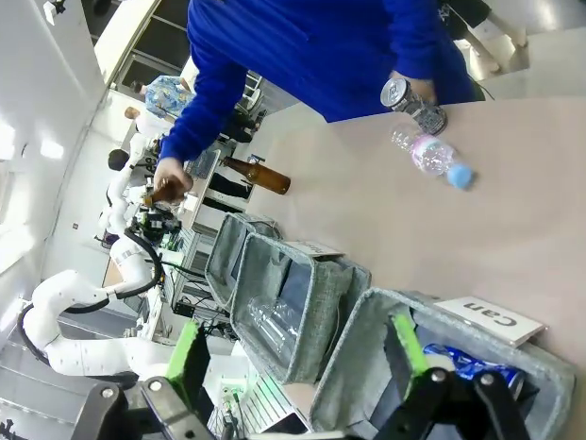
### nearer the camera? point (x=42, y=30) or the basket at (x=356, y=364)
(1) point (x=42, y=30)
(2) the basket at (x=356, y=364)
2

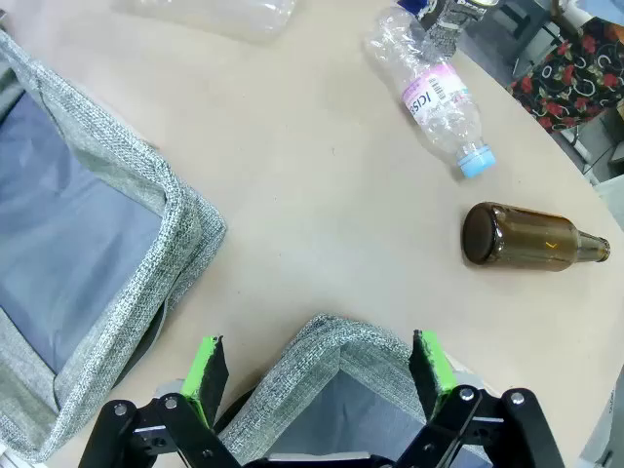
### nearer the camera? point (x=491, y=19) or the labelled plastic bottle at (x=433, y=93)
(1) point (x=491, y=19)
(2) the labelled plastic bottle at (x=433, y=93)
2

